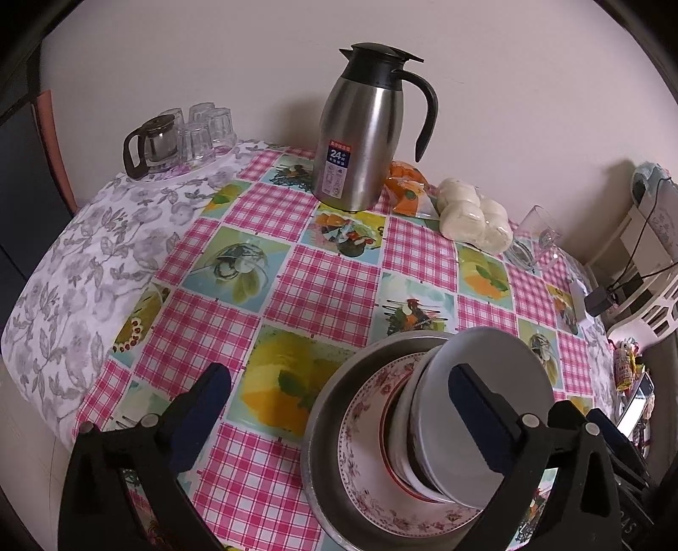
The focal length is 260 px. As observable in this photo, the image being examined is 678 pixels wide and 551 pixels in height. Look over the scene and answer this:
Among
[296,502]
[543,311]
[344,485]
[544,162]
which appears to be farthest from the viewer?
[544,162]

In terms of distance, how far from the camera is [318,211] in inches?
16.09

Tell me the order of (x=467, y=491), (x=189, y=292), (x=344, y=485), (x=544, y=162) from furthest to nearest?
(x=544, y=162), (x=189, y=292), (x=344, y=485), (x=467, y=491)

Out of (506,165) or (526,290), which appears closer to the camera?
(526,290)

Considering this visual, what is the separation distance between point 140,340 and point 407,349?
0.305 m

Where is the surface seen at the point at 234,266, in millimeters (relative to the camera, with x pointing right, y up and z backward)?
(-137, 34, -325)

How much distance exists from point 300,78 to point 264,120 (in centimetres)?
13.8

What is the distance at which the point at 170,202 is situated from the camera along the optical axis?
14.75 inches

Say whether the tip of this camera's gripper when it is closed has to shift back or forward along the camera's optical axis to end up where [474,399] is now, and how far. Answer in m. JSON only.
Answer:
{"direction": "back", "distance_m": 0.046}

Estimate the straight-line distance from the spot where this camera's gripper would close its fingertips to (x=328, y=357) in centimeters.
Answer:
15.4

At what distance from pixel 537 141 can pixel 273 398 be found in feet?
2.292

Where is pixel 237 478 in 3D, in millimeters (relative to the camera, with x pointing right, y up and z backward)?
(-97, -179, -190)

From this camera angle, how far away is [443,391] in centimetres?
12.4

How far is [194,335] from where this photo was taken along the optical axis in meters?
0.264

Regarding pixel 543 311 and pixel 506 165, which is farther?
pixel 506 165

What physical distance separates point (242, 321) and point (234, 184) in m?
0.278

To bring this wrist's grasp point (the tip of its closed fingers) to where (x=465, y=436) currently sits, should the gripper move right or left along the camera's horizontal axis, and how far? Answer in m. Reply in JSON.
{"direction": "right", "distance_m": 0.068}

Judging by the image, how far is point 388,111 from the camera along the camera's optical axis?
299mm

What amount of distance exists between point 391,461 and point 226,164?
1.835 ft

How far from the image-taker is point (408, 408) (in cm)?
13.7

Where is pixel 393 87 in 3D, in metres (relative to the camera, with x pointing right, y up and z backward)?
(0.078, 0.283, -0.272)

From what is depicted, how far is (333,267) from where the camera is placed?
0.353 metres

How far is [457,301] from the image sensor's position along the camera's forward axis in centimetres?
35.6

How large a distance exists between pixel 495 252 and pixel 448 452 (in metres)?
0.428

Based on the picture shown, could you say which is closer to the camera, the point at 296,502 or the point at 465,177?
the point at 296,502

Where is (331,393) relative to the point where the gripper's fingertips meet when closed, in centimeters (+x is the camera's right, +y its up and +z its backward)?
(-0.5, -5.0, -7.5)

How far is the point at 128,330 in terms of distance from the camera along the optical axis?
245mm
